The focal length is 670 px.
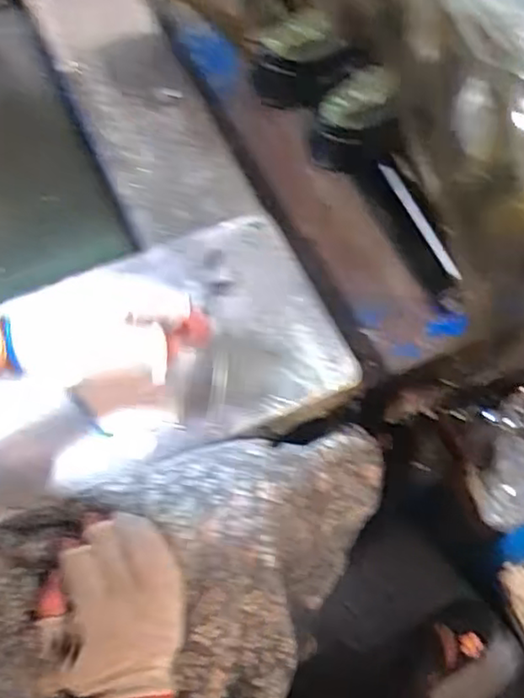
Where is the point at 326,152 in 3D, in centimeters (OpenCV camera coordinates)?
(8.2, -23.4, 83.3)

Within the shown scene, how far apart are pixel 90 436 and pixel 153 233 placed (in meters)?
0.237

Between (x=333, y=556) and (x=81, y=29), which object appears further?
(x=81, y=29)

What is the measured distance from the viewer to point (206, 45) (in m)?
0.972

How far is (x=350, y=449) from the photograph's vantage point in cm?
68.4

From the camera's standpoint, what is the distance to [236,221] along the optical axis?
73.5 centimetres

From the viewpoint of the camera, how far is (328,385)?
0.634m

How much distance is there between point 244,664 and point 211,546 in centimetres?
13.8

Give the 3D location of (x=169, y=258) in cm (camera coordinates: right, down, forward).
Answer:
(-9.2, -8.7, 69.6)

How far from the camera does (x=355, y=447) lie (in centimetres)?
69.2

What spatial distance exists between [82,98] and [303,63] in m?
0.272

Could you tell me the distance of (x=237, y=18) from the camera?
0.944 m

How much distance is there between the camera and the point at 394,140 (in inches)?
31.39

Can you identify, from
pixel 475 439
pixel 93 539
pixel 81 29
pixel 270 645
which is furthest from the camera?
pixel 475 439

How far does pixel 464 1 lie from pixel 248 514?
40.5 centimetres

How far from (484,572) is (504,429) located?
25.3 centimetres

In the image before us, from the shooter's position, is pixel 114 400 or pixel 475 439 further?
pixel 475 439

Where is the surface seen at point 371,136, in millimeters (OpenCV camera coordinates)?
(132, -244, 802)

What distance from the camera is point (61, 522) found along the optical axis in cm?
54.6

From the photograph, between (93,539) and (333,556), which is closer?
(93,539)

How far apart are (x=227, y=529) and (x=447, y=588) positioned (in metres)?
0.685

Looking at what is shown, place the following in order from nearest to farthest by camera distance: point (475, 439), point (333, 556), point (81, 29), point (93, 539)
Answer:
point (93, 539) → point (333, 556) → point (81, 29) → point (475, 439)

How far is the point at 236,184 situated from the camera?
2.479 ft
